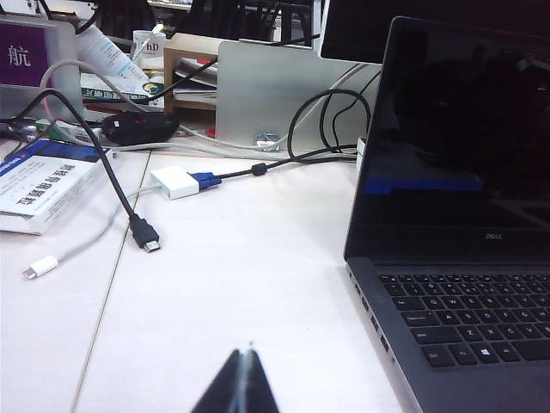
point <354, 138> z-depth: 0.67 metres.
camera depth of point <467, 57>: 0.32 metres.
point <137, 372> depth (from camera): 0.26 metres.
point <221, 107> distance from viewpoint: 0.63 metres.
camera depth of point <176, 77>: 0.66 metres.
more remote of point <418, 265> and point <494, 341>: Point <418, 265>.
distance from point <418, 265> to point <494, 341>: 0.10 metres.
